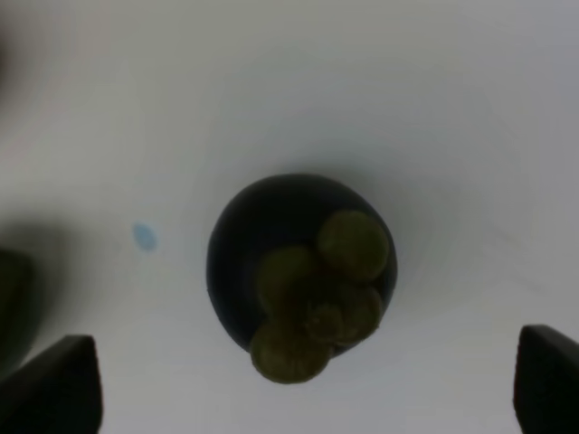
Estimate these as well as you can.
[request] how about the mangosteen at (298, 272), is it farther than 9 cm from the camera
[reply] yes
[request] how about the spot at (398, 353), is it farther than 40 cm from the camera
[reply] no
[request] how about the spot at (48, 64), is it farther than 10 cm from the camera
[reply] yes
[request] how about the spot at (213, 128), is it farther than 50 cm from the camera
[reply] no
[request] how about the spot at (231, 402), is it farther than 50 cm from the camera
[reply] no
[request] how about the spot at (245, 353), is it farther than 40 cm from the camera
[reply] no
